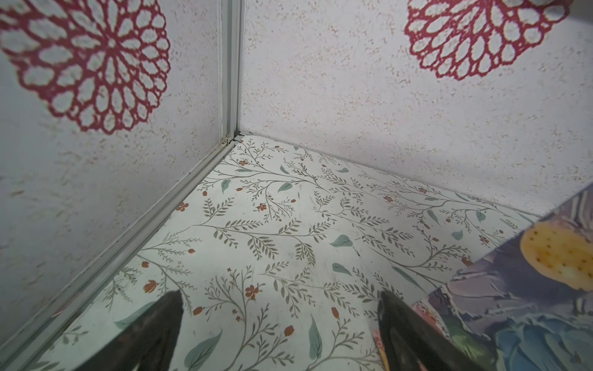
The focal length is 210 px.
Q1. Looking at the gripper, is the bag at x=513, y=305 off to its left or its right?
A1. right

